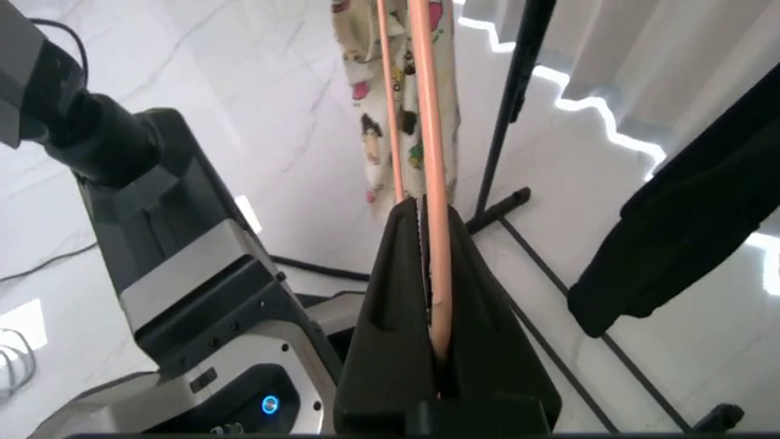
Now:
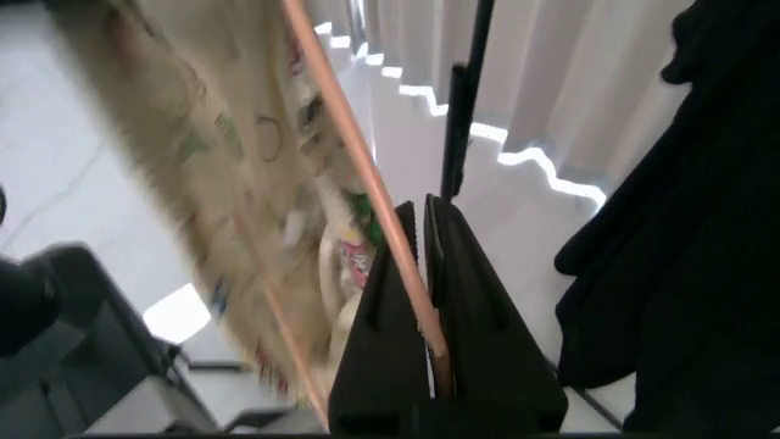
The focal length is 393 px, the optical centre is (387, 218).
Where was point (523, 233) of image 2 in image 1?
[569, 181]
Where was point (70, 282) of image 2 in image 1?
[166, 137]
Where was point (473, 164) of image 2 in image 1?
[531, 104]
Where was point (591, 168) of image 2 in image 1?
[657, 124]
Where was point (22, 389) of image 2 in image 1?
[130, 214]
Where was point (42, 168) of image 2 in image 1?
[121, 60]
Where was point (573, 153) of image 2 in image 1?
[639, 105]
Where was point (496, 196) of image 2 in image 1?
[549, 141]
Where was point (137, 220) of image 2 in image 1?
[202, 118]
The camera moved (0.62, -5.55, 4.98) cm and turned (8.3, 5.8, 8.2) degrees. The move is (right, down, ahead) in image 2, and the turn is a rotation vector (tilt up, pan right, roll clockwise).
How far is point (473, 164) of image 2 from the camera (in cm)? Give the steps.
Match in image 1: (531, 104)
Lens distortion: small
Corrected for the turn = (531, 104) rotated by (-8.3, -5.8, -8.2) degrees = (471, 151)
Disparity in y = 151 - 164 = -13 px
Pixels from centre = 151 - 218 = -67 px
Depth = (focal length * move down - pixels from centre * move ahead) / disparity = (393 * (-5.55) - (-67) * 4.98) / (-13) = (-2181.15 - (-333.66)) / (-13) = -1847.49 / (-13) = 142.1 cm
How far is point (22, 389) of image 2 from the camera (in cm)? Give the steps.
Match in image 1: (130, 214)
Lens distortion: too large to triangulate
Estimated depth ≈ 35.2 cm
